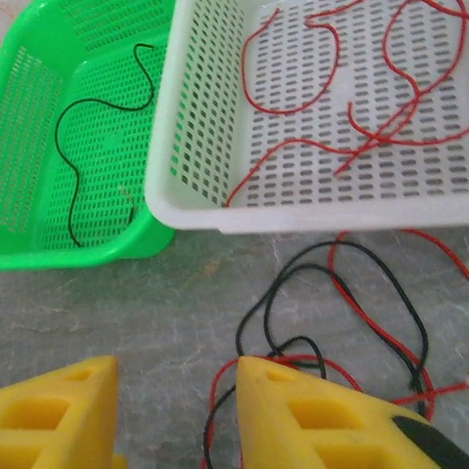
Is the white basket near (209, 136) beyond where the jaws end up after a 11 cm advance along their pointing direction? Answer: Yes.
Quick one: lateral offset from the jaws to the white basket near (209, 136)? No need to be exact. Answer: 3 cm to the right.
